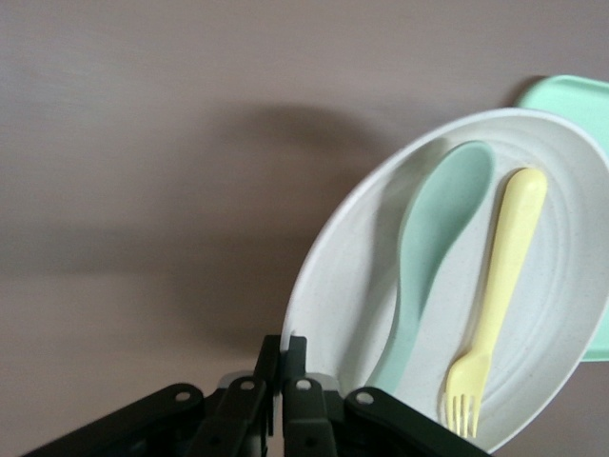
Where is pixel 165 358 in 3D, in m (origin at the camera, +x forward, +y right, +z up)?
(0.291, -0.113, -0.100)

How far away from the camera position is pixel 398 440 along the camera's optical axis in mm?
94

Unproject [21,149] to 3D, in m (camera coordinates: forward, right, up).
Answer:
(0.225, -0.176, 0.051)

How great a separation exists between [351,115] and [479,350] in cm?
17.4

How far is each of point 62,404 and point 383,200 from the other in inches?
11.60

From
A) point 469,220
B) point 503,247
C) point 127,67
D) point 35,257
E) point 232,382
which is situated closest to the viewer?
point 232,382

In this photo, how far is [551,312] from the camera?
221 mm

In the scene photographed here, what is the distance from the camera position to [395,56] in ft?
0.85

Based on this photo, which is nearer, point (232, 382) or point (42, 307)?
point (232, 382)

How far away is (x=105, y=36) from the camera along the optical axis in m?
0.22

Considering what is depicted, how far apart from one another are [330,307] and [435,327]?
70 millimetres

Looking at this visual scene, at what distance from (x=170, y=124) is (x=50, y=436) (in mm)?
263

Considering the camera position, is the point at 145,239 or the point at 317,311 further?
the point at 145,239

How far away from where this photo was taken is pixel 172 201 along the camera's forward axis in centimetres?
25.5

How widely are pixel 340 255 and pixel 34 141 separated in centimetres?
20.4

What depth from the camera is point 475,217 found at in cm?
18.5

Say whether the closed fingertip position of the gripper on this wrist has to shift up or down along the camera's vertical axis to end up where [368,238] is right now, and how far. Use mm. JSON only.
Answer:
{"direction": "up", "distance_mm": 60}

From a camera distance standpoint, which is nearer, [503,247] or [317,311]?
[317,311]

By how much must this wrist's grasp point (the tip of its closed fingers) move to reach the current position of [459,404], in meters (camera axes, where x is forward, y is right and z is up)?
(0.052, 0.100, -0.039)

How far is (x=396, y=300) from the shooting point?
170mm

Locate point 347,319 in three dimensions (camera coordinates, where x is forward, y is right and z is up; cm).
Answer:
(17.5, 1.9, -4.1)

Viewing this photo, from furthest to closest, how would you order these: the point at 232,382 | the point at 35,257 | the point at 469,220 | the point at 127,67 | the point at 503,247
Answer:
the point at 35,257 > the point at 127,67 > the point at 503,247 > the point at 469,220 > the point at 232,382

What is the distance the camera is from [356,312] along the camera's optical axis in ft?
0.58

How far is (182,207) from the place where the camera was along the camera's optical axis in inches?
10.15

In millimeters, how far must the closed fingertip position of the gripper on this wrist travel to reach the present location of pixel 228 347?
150

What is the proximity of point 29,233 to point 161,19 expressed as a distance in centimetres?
16.2

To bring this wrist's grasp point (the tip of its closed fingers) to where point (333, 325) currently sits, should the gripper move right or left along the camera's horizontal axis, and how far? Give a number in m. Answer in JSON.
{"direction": "right", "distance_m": 0.022}
